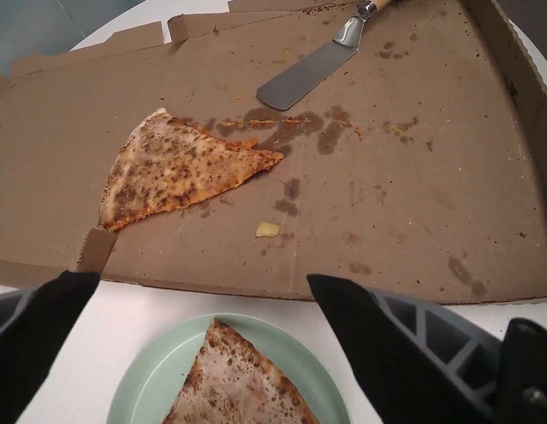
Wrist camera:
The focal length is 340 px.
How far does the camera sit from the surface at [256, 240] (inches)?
12.4 in.
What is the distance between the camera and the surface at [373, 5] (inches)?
Close to 15.7 in.
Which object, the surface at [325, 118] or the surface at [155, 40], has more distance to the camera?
My answer is the surface at [155, 40].
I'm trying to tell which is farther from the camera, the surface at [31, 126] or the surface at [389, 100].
The surface at [31, 126], I'd say.
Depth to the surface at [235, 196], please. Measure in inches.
That's 13.5 in.
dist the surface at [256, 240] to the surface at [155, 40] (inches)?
approx 17.1 in
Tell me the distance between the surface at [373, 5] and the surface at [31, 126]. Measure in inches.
Best guess: 22.4 in.
